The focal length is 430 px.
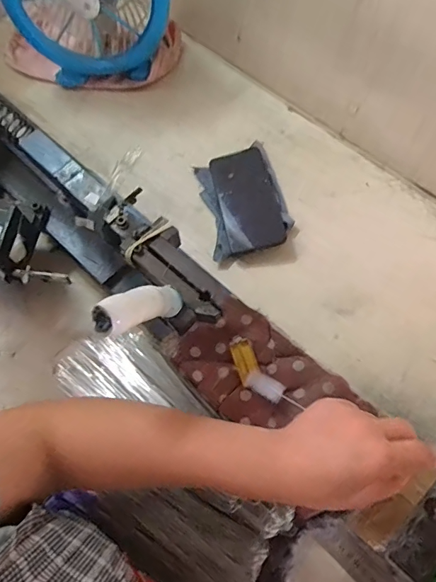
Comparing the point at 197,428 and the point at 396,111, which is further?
the point at 396,111

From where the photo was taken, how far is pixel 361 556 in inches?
17.46

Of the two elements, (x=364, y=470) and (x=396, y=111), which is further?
(x=396, y=111)

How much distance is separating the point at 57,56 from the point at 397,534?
0.79 m

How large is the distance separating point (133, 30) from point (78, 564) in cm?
76.6

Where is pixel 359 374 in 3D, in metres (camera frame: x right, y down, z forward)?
(0.172, 0.101, 0.517)

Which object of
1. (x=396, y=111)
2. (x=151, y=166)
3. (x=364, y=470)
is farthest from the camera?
(x=151, y=166)

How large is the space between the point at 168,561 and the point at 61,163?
1.346ft

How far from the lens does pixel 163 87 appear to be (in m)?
0.72

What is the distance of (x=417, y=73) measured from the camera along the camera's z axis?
0.51 meters

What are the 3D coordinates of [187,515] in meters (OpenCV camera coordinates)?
(-0.030, 0.221, 0.419)

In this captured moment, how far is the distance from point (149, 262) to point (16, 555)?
0.25 m

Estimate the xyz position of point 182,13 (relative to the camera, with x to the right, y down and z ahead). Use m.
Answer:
(-0.059, -0.468, 0.718)

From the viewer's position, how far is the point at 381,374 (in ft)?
1.70

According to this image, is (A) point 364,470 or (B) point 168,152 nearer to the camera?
(A) point 364,470

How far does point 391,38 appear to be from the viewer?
498 millimetres

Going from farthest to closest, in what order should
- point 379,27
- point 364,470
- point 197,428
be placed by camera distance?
point 379,27, point 197,428, point 364,470

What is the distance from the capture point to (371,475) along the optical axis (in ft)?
1.00

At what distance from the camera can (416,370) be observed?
52.0 cm

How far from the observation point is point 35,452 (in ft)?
1.00

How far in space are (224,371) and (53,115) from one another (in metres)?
0.51

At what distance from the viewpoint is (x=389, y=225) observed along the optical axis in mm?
592
